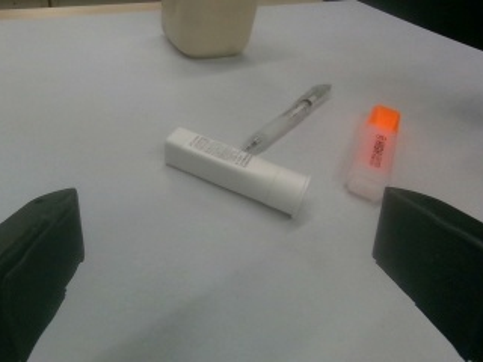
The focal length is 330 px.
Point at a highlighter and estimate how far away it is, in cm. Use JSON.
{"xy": [370, 171], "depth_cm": 21.4}
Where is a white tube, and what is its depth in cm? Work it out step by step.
Location: (199, 154)
Edges: (166, 143), (302, 197)
Size in the image = sqrt((302 - 166)**2 + (197 - 143)**2) = 146 px
Actual size ~ 8.7 cm
Distance = focal length * actual size / size in the image = 330 * 8.7 / 146 = 19.7 cm
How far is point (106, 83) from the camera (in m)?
0.280
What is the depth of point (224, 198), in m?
0.200
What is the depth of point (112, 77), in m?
0.288
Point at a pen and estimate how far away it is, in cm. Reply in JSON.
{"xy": [281, 124], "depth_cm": 25.8}
